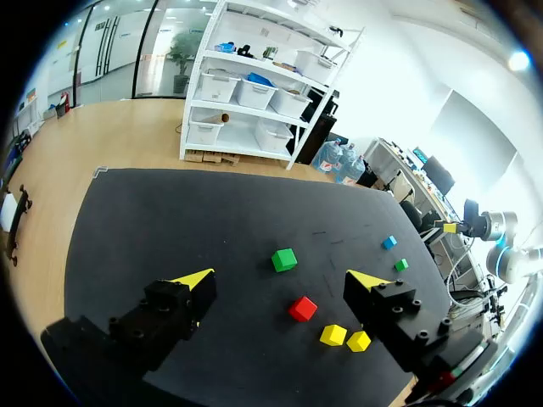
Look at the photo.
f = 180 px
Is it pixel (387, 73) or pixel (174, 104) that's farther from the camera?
That's pixel (174, 104).

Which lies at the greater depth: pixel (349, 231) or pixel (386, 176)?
pixel (386, 176)

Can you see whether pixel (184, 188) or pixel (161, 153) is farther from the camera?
Probably pixel (161, 153).

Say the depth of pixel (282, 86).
Roughly 154 cm from the viewpoint.

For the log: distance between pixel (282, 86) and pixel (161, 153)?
About 137 cm, straight-line.

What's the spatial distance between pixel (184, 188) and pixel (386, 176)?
My estimate is 338 cm.

